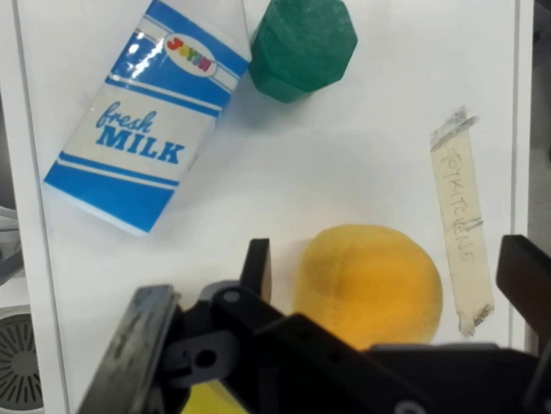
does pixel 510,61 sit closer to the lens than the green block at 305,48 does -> no
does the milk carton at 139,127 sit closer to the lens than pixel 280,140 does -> yes
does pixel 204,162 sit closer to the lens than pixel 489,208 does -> yes
